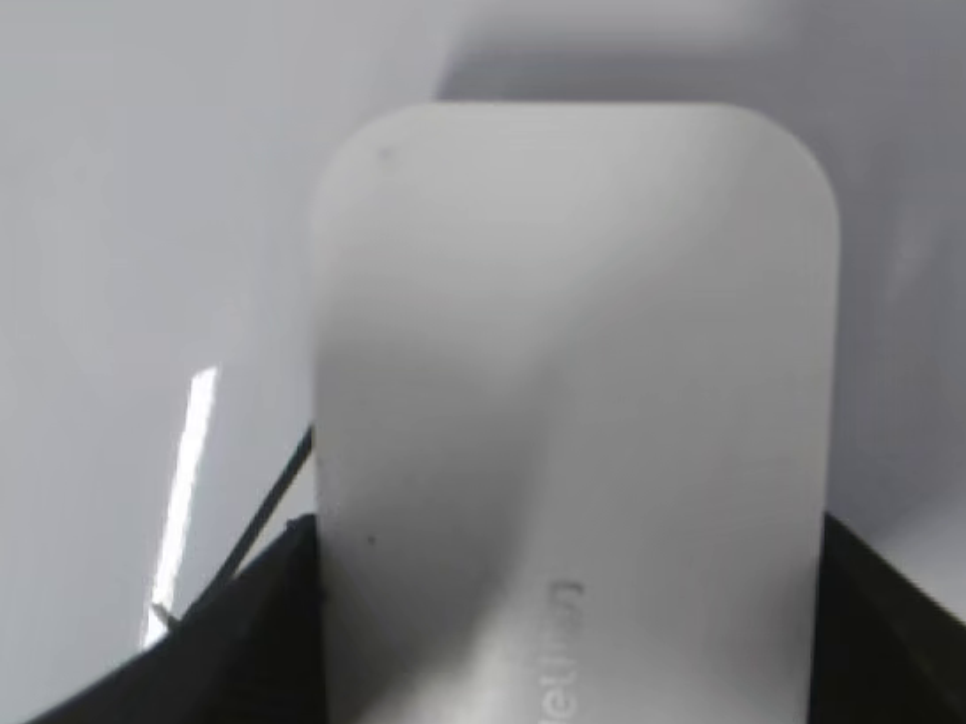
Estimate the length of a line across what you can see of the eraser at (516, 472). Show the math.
Actual size ≈ 5.8 cm
Edges: (317, 472), (825, 472)
Size in pixels = 825 − 317 = 508 px
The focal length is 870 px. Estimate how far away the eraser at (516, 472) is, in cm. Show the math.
Depth = focal length × actual size ÷ size in pixels = 870 × 5.8 ÷ 508 = 9.9 cm
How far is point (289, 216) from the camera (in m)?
0.127
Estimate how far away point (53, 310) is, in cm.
14.1
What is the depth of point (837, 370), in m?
0.112
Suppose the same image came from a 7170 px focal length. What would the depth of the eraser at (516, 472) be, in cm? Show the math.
Depth = focal length × actual size ÷ size in pixels = 7170 × 5.8 ÷ 508 = 81.9 cm
